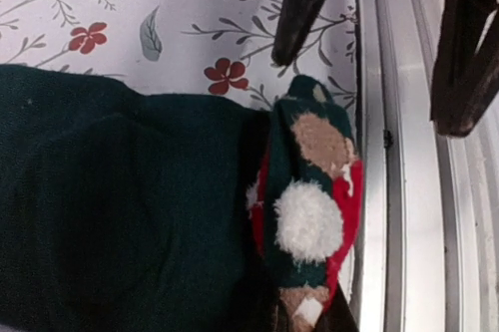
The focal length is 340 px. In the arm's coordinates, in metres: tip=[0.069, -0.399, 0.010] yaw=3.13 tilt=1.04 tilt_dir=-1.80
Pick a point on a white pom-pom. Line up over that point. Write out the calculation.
White pom-pom: at (308, 214)
Where the gripper would land: (293, 288)
Offset right in the image ≈ -0.008 m (as if seen from straight overhead; perspective puts the point's pixel right of the landing spot)
Offset up in the image ≈ 0.015 m
Image right, in the arm's axes = (cos(yaw), sin(yaw)) = (cos(3.13), sin(3.13)) = (-1.000, 0.012)
Image up, in the arm's axes = (-sin(yaw), cos(yaw)) = (-0.012, -1.000)
Move = offset right × image right + offset up × image up = -0.008 × (-1.000, 0.012) + 0.015 × (-0.012, -1.000) = (0.008, -0.015) m
Goal = tip + move = (0.069, -0.399) + (0.008, -0.015) = (0.077, -0.414) m
Length of the move = √(0.008² + (-0.015)²) = 0.017 m
Lined up already (within 0.02 m)? 0.017 < 0.02, so yes
